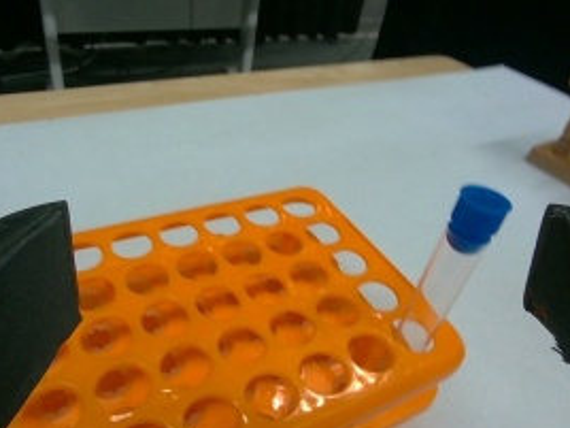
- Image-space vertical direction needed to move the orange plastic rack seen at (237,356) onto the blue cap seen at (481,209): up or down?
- Up
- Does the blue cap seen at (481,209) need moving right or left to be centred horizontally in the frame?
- Left
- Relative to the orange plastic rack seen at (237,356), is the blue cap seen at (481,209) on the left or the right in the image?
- Right
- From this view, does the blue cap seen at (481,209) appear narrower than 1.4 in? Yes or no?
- Yes
